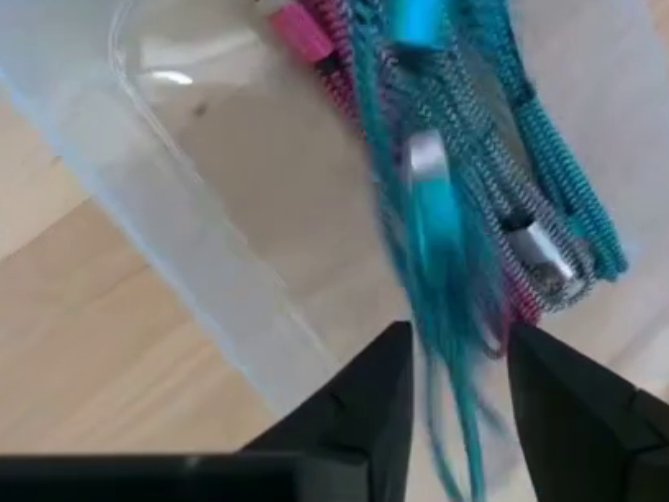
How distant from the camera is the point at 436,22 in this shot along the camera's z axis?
6.08 inches

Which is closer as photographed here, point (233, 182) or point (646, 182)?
point (233, 182)

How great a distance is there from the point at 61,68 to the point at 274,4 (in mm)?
61

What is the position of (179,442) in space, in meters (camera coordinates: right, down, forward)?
(-0.051, 0.064, 0.188)

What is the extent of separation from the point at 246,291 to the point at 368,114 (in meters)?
0.070

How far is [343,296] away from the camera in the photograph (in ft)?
0.626

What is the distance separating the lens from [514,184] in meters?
0.176

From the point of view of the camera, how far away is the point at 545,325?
216 millimetres

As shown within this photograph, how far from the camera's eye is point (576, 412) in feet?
0.221

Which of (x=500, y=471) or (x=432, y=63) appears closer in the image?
(x=432, y=63)

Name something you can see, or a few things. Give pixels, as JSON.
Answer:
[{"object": "clear plastic bin", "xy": [209, 176]}]

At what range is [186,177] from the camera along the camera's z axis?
0.557ft

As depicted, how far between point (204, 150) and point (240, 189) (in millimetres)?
16

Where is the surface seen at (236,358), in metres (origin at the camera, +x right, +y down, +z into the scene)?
(-0.032, 0.036, 0.186)

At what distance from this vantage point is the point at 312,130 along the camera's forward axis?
176 mm

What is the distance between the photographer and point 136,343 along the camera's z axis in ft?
0.582

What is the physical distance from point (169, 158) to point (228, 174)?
1.8 centimetres

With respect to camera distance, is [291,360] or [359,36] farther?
[291,360]
